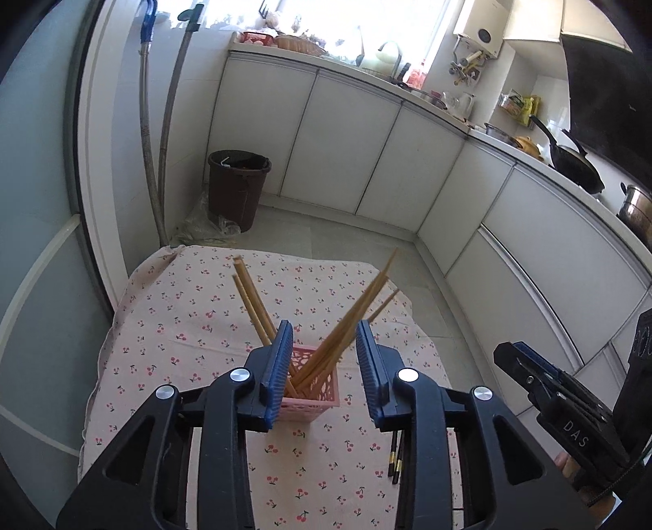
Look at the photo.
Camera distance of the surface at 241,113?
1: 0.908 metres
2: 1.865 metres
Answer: 1: 0.908 metres
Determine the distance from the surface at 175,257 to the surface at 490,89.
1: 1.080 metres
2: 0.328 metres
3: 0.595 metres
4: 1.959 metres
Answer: 4: 1.959 metres
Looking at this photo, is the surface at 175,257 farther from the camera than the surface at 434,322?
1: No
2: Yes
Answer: 1: No
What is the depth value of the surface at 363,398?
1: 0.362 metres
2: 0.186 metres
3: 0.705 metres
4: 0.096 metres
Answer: 1: 0.362 metres
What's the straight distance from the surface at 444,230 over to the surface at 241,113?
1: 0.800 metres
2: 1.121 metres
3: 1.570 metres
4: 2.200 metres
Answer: 2: 1.121 metres
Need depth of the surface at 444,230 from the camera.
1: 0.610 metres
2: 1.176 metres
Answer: 2: 1.176 metres
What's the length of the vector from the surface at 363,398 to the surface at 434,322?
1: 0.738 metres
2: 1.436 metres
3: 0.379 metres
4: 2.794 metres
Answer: 1: 0.738 metres
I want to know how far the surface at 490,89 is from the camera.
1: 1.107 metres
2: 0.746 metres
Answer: 1: 1.107 metres
